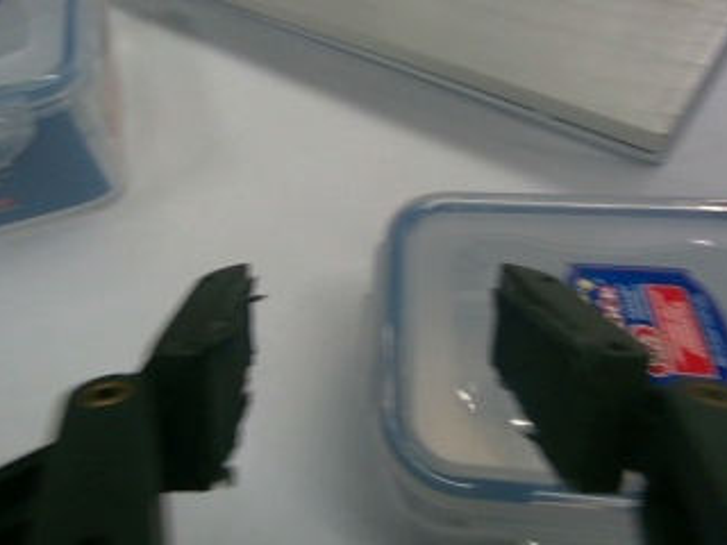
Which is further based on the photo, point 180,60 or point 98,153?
point 180,60

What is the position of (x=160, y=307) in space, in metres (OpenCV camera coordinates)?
(-0.083, 0.014, 0.194)

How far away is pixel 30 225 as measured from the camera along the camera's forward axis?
0.731 feet

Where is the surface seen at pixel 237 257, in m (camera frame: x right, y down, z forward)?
(-0.055, -0.006, 0.209)

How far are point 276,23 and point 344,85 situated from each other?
85 mm

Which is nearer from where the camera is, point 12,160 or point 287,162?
point 12,160

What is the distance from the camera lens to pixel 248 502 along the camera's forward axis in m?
0.150

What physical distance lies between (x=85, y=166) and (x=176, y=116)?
0.250ft

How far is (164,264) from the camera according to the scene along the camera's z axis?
0.208 m

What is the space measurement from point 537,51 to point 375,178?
0.397 feet

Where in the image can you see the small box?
(498, 246)

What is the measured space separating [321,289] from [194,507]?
0.090 metres

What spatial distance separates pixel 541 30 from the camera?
0.286 m

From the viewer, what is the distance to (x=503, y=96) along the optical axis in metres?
0.260

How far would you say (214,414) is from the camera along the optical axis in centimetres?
6.9

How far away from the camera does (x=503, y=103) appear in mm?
262

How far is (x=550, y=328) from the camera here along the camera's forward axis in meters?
0.081

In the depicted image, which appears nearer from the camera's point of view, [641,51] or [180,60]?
[641,51]
